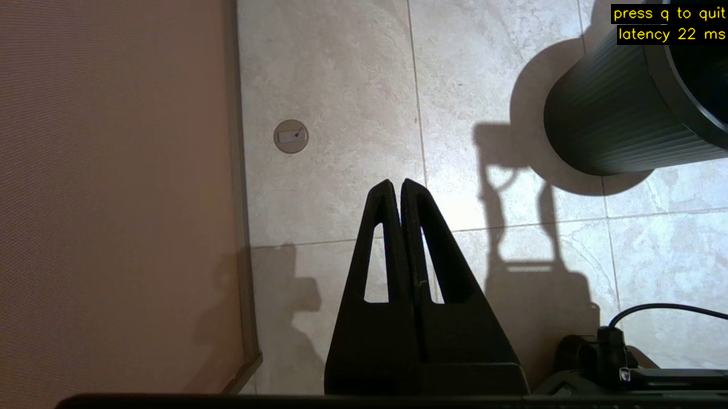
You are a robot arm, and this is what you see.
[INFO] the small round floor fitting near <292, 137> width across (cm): 6.0
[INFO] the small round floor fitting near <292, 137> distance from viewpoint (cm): 64.0
